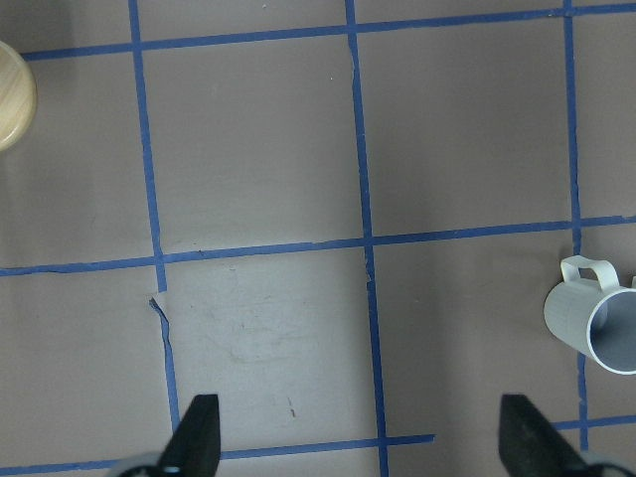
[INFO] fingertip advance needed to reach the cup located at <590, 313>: 29 centimetres.
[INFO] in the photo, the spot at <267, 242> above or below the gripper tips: Above.
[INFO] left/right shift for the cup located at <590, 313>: 25 centimetres to the right.
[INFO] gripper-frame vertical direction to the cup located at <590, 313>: Down.
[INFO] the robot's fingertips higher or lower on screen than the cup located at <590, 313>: Lower.
